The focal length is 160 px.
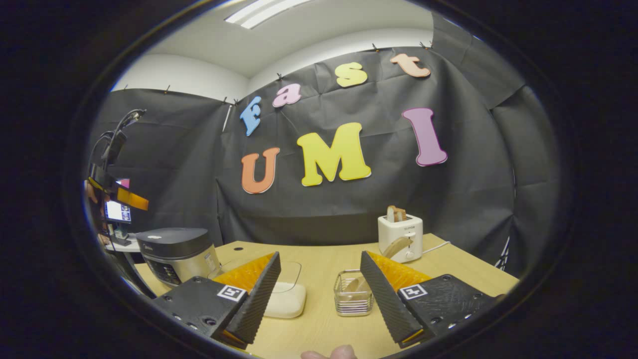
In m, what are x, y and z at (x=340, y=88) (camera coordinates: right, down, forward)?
(0.137, -0.717, 0.781)

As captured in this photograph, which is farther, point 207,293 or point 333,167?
point 333,167

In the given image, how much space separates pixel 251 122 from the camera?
1089 millimetres

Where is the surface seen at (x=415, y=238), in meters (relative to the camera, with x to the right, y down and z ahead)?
(0.311, 0.156, 0.433)

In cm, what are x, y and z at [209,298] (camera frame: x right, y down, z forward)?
(-5.7, 6.2, 5.3)

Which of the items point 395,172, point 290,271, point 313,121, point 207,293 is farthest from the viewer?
point 313,121

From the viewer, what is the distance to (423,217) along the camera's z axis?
0.62 m

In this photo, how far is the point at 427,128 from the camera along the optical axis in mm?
559

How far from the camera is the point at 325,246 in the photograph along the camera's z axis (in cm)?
78.7

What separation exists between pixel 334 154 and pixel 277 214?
0.48 m

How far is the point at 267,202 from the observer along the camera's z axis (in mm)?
946

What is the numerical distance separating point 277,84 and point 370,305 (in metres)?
1.56

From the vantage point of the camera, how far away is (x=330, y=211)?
2.571ft

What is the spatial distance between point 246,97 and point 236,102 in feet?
0.52

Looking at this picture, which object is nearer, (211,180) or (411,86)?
(411,86)

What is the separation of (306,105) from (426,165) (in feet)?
2.54

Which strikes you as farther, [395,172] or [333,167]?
[333,167]

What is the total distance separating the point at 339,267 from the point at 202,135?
141.7 centimetres

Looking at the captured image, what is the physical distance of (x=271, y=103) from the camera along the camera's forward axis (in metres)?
1.03

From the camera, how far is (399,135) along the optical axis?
0.62m

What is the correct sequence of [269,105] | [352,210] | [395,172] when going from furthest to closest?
1. [269,105]
2. [352,210]
3. [395,172]

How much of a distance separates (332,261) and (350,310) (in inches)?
13.56

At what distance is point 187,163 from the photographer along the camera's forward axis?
0.92 m
